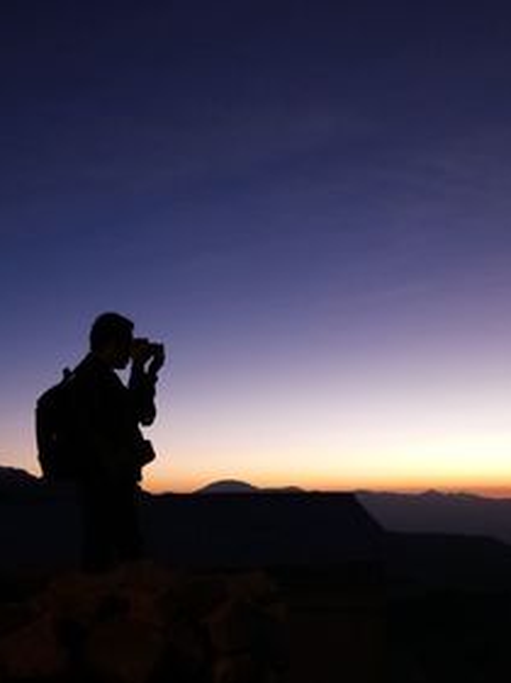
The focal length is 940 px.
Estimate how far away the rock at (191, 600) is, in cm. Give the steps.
Edge pixels: (157, 598), (234, 599)
True size ~ 43.4 cm
Apparent size = sqrt((234 - 157)**2 + (599 - 598)**2) = 77 px
Depth = focal length * true size / apparent size = 940 * 43.4 / 77 = 529.8 cm
